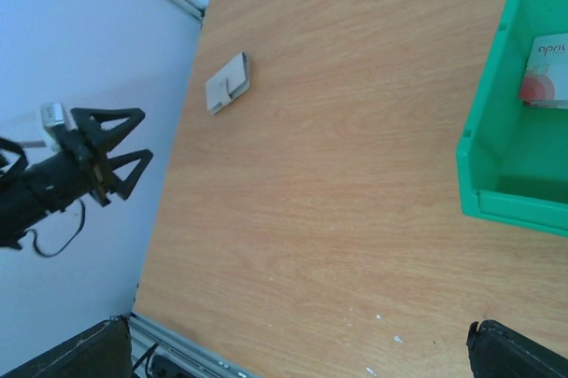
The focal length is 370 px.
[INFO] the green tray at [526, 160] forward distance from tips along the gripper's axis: 24.0 cm
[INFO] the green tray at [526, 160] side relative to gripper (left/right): right
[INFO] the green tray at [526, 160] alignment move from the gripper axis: right 20.1 cm / down 2.9 cm
